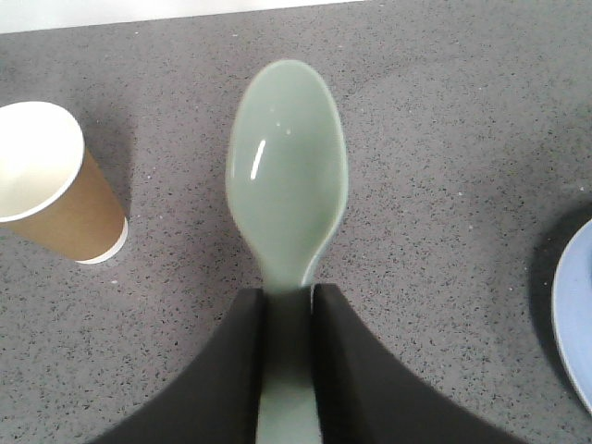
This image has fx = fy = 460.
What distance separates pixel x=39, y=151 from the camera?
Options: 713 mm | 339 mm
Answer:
339 mm
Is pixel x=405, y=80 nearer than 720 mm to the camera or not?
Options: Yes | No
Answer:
Yes
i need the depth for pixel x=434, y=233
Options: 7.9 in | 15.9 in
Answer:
15.9 in
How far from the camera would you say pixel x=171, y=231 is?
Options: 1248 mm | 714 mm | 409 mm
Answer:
409 mm
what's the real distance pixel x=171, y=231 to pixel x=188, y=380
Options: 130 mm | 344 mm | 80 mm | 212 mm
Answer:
344 mm
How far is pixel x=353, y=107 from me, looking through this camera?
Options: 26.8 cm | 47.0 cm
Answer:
47.0 cm
